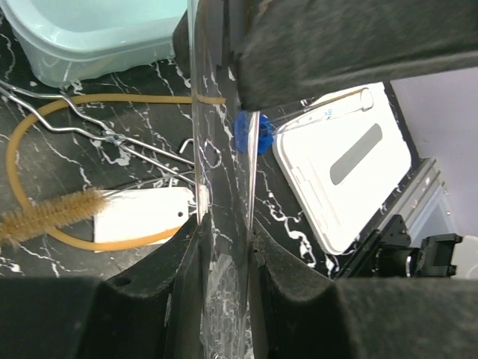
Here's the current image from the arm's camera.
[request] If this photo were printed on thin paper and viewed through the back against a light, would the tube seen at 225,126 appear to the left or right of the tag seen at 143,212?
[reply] left
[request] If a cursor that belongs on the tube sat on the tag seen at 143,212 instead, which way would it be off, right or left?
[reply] left
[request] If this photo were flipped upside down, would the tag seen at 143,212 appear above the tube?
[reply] yes
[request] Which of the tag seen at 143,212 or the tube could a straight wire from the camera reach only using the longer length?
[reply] the tag
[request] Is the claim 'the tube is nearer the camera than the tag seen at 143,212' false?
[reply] no
